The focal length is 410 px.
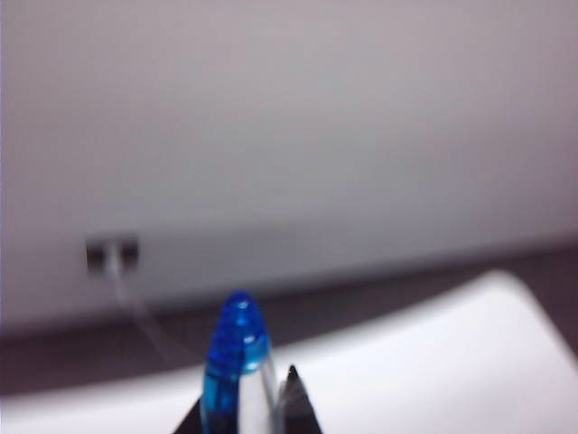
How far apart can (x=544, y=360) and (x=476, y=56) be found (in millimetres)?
434

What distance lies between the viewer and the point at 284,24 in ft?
1.587

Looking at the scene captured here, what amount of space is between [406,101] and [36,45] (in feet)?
1.618

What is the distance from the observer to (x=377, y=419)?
1.356ft

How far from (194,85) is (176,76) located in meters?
0.026

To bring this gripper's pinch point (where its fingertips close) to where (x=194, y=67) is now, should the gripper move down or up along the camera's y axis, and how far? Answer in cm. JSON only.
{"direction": "up", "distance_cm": 21.8}

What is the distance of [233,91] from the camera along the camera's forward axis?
54.1cm

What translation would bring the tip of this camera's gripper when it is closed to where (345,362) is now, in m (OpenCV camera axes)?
(0.061, 0.116, 0.344)

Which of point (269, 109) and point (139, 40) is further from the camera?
point (269, 109)

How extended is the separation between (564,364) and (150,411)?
0.516 metres

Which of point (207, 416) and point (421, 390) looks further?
point (421, 390)

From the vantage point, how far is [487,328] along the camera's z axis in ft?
1.751

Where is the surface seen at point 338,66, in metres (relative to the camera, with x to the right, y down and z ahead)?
(0.057, -0.206, 0.560)

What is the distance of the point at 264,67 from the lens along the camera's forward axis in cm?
52.6

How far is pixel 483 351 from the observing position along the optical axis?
510 mm

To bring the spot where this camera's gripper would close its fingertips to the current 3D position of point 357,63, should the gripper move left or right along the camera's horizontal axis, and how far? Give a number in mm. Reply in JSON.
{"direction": "right", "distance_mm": 93}

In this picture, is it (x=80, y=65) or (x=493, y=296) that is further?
(x=493, y=296)

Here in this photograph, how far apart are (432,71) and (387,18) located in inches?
5.11

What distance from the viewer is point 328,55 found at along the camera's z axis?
54.1 centimetres

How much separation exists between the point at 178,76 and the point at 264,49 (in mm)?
109

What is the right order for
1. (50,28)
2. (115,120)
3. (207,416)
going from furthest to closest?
(115,120), (50,28), (207,416)

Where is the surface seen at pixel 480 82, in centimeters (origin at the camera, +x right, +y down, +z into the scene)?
(29.1, -21.4, 65.4)

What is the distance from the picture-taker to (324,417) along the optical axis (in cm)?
39.8

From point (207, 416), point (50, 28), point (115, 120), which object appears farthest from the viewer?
point (115, 120)

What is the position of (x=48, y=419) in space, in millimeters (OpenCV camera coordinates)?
(-195, 158, 321)

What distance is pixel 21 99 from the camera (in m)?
0.458

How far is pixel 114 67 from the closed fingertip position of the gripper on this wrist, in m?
0.463
